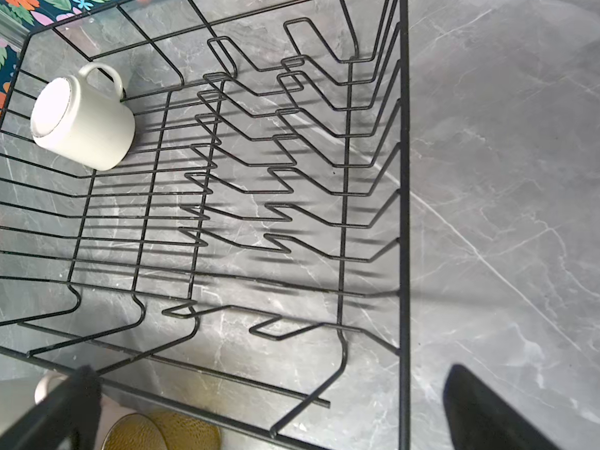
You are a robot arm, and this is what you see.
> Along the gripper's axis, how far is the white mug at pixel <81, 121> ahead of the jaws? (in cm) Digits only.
30.0
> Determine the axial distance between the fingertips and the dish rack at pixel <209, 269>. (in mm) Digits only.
223
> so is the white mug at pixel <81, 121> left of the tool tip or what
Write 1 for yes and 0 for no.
1
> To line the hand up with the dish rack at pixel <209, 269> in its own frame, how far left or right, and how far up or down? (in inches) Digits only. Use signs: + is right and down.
(-2.2, 5.6)
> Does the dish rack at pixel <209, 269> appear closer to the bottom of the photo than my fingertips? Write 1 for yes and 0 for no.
0
